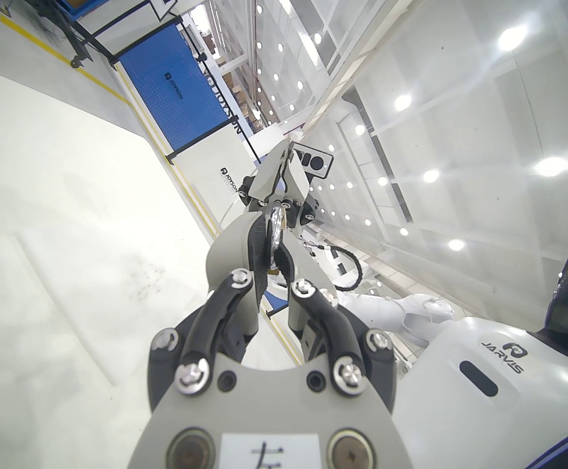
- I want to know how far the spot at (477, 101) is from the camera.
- 16.3 feet
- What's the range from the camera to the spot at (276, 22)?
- 24.4 feet
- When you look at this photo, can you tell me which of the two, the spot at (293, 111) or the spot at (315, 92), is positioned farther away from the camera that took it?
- the spot at (293, 111)
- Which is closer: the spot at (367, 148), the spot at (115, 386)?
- the spot at (115, 386)
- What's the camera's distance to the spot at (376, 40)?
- 18.9 feet
